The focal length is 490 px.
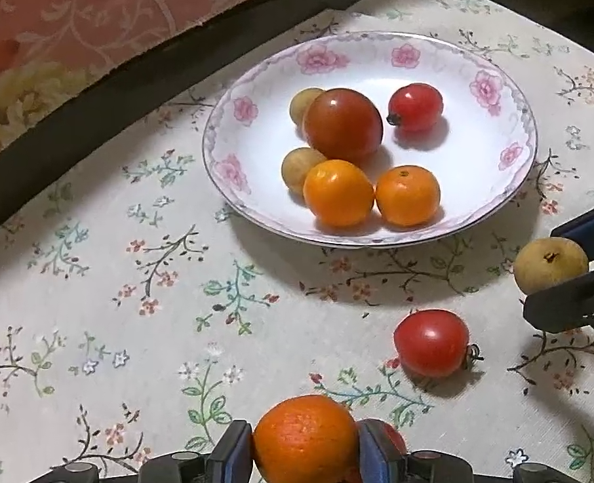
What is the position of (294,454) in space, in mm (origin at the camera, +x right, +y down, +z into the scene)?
(-1, 59, 127)

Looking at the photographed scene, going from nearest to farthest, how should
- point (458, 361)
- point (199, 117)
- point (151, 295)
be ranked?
point (458, 361)
point (151, 295)
point (199, 117)

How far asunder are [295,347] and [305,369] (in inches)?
0.49

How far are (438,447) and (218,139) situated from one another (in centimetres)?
19.5

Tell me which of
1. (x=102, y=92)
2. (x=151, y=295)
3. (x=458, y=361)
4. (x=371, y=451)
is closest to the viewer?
(x=371, y=451)

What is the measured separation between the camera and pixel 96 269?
10.49 inches

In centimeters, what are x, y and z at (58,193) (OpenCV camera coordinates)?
(-16.4, -3.8, 31.1)

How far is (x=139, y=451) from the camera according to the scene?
0.196 metres

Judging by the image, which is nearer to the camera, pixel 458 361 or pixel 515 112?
pixel 458 361

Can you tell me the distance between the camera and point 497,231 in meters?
0.236

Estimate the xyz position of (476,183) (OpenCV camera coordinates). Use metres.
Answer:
(0.093, -0.032, 0.245)

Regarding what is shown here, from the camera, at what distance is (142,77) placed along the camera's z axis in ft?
1.038

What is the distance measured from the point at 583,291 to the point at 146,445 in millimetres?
186

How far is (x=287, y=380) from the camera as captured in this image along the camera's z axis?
0.680ft

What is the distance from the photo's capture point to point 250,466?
127mm

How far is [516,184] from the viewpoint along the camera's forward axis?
0.692 feet

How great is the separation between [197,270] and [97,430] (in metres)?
0.096

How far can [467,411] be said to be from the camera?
18.5cm

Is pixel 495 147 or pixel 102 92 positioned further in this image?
pixel 102 92

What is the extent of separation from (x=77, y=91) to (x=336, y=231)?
19.6 centimetres

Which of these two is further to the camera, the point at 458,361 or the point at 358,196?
the point at 358,196

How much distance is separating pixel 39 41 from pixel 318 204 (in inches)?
8.30

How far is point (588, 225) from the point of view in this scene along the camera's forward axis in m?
0.158
